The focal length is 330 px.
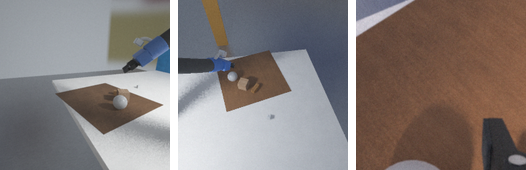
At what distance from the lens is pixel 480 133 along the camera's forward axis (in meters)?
0.311

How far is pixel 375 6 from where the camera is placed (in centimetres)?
164.9

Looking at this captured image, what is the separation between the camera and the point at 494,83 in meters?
0.338

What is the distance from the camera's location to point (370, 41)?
36.7 cm

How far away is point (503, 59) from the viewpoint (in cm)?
35.2

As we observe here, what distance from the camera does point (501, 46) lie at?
14.21 inches

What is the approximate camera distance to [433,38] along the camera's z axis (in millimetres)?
368

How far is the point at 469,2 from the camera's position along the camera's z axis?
1.293ft
